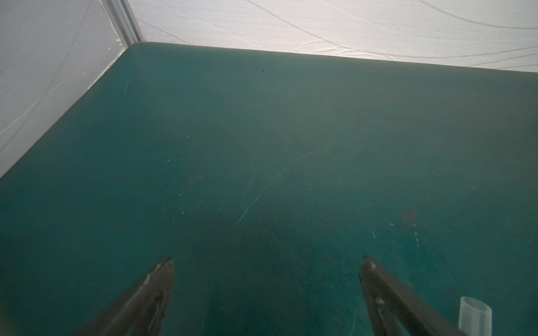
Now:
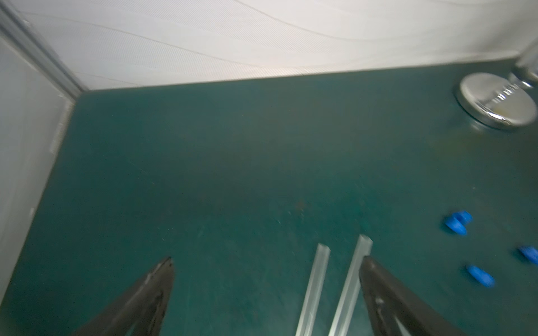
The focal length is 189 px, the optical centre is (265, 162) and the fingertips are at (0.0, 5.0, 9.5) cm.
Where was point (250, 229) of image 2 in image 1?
[322, 234]
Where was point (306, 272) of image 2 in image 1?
out of view
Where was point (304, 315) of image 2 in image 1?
out of view
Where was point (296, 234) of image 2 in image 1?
[408, 266]
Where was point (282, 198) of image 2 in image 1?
[376, 200]
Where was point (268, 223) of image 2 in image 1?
[353, 232]
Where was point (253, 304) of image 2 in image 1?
out of view
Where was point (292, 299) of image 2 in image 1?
out of view
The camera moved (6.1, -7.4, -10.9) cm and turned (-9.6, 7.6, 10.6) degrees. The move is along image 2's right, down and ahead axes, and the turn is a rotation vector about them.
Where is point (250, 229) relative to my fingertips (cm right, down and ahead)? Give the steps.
Match in image 1: (322, 234)
Lens distortion: small
Corrected for the turn = (322, 234) rotated by (9.6, -7.6, -10.6) degrees = (302, 190)
Disparity in x = 302 − 250 = 52 px
Pixels from centre = 302 − 265 = 37 px
Depth = (focal length × move right − pixels from centre × move ahead) / disparity = (189 × 6.1 − 37 × (-10.9)) / 52 = (1152.9 − (-403.3)) / 52 = 1556.2 / 52 = 29.9 cm
Right of the camera ≈ -2.5 cm
Down from the camera ≈ 10.0 cm
Offset = (right, down, depth) − fingertips = (-2.5, 10.0, 29.9) − (0.0, 5.0, 9.5) = (-2.5, 5.0, 20.4) cm
Between the fingers? no
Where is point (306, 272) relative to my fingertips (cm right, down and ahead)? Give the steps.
Match in image 1: out of view, so can't triangulate
Depth by eye ≈ 27.1 cm
Right of the camera ≈ 5.9 cm
Down from the camera ≈ 14.8 cm
Offset = (right, down, depth) − fingertips = (5.9, 14.8, 27.1) − (0.0, 5.0, 9.5) = (5.9, 9.8, 17.6) cm
Between the fingers? no
